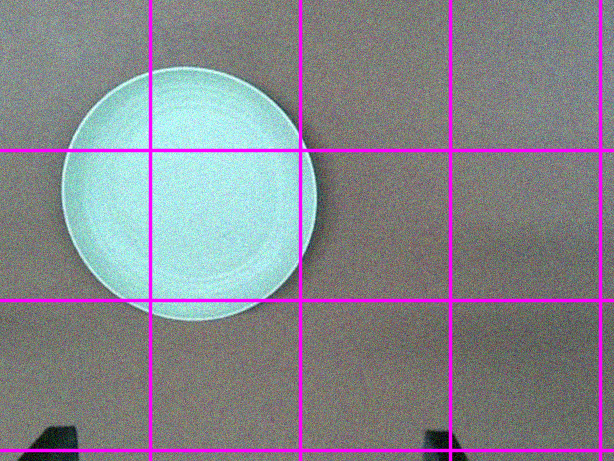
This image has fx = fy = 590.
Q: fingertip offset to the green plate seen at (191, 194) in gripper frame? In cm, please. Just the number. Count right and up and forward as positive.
[-8.0, 4.8, 38.0]
